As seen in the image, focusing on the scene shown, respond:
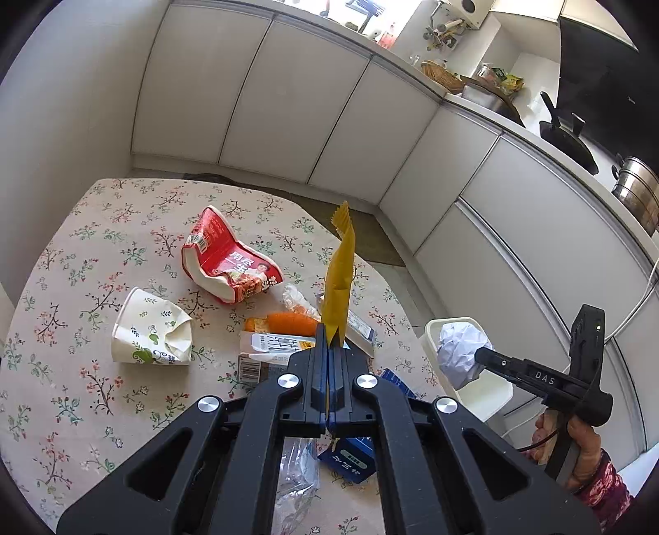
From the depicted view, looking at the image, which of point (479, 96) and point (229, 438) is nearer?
point (229, 438)

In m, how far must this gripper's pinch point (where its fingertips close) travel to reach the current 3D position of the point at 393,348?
0.269

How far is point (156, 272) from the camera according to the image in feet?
0.891

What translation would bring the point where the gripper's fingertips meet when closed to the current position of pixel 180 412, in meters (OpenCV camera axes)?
(-0.143, 0.101, 0.052)

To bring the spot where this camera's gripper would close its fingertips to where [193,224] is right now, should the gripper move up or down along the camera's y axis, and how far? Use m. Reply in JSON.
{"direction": "up", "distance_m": 0.104}

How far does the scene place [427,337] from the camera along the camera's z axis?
41.6 centimetres

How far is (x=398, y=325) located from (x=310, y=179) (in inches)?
33.90

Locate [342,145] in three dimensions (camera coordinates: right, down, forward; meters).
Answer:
(0.052, -0.529, 0.990)

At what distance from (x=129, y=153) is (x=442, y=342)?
1.159 m

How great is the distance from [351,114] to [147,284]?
3.143 ft

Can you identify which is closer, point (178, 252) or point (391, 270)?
point (178, 252)

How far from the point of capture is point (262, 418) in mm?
60

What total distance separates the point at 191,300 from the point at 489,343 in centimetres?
36.0

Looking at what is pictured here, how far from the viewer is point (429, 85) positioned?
0.824 m

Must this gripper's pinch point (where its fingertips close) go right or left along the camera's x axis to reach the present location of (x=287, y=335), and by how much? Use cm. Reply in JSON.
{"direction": "left", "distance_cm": 4.8}

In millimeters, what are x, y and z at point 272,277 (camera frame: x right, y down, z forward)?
(-73, 10, 316)

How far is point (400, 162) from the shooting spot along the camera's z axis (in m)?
1.120

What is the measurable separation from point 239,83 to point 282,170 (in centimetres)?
43.0

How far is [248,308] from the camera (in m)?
0.307

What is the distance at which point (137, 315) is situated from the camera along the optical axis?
0.192m

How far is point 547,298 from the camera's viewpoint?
1.711ft

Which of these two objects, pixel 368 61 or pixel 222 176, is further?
pixel 222 176

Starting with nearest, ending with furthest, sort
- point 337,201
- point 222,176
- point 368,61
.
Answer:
point 368,61 → point 222,176 → point 337,201

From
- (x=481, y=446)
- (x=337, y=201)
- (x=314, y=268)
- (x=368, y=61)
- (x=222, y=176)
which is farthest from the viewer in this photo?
(x=337, y=201)

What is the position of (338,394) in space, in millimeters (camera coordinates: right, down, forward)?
(3, 42, 77)

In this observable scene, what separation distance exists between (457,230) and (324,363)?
2.971ft

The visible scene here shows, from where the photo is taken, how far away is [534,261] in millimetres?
571
